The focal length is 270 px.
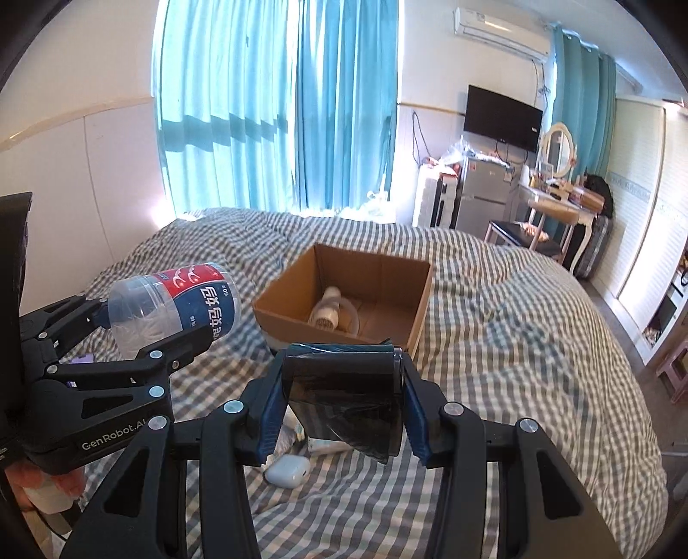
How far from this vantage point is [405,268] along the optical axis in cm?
43.9

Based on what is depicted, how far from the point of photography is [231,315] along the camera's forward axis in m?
0.176

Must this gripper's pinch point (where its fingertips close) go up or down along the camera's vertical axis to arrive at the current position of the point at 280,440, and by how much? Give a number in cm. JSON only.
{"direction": "down", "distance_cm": 14.6}

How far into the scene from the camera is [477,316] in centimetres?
46.4

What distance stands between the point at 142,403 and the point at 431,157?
2424 millimetres

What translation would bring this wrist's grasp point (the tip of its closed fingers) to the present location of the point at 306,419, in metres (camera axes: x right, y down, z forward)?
(-0.019, 0.026, -0.013)

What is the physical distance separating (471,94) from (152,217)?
2322 millimetres

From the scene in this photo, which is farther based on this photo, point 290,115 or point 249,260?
point 290,115

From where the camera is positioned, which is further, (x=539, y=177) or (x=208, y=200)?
(x=539, y=177)

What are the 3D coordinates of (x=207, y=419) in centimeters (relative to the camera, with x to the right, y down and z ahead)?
(-4.3, 4.2, 6.9)

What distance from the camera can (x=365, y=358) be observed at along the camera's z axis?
0.101 meters

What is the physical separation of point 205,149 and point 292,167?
1.247 m

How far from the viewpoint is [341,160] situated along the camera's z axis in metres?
2.251

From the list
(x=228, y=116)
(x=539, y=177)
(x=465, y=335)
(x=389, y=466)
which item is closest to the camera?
(x=389, y=466)

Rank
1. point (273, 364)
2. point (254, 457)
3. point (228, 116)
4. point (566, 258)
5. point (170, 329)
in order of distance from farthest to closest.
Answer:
point (566, 258) > point (228, 116) > point (170, 329) > point (273, 364) > point (254, 457)

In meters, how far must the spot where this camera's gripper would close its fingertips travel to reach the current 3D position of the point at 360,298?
0.385

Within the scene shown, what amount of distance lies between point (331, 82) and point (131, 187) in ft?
6.488

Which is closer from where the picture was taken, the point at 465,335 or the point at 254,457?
the point at 254,457

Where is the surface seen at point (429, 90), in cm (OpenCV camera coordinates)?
(71.1, -166.5, 167.0)

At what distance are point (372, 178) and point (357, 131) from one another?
0.472 metres

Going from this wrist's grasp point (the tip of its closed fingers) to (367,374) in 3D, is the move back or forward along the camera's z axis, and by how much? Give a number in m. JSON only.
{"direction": "back", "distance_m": 0.032}

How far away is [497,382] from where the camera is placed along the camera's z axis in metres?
0.297

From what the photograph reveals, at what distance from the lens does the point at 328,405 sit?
10.4 centimetres

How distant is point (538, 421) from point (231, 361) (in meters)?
0.415

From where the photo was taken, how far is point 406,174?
2.167 m

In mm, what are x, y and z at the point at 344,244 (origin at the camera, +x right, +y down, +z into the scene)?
(0, -117, 680)

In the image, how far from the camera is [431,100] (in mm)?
1725
